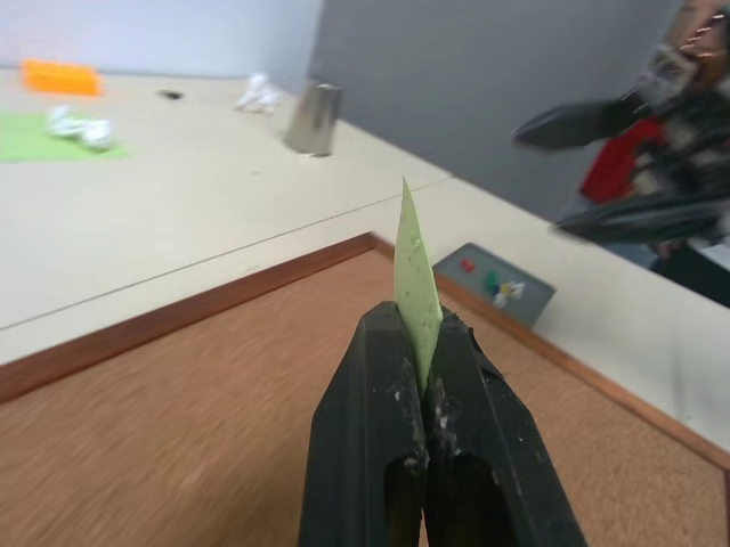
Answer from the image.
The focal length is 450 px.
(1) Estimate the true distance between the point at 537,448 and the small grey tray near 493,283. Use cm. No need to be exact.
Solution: 34 centimetres.
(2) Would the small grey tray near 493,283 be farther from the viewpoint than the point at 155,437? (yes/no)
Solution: Yes.
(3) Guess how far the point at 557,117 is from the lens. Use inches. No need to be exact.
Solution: 10 inches.
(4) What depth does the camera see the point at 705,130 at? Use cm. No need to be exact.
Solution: 22 centimetres.
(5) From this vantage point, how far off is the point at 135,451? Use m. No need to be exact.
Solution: 0.17 metres.
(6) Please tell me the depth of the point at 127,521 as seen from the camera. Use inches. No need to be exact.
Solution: 6 inches.
